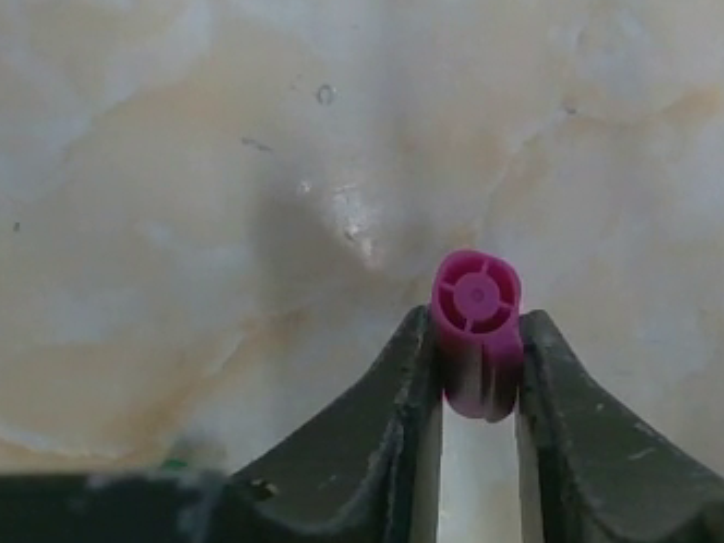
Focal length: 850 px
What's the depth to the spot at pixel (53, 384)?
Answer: About 14.0 cm from the camera.
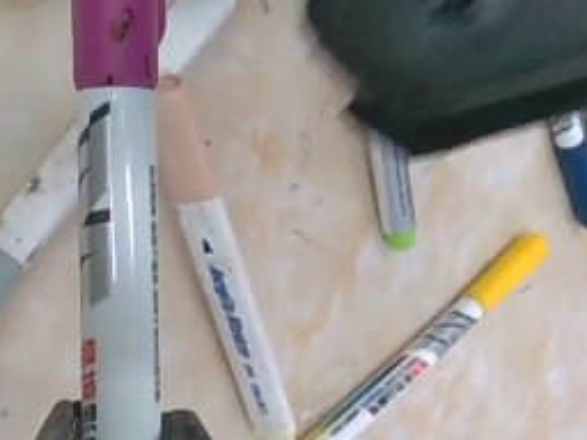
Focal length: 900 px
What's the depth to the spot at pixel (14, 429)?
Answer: About 21.6 cm from the camera.
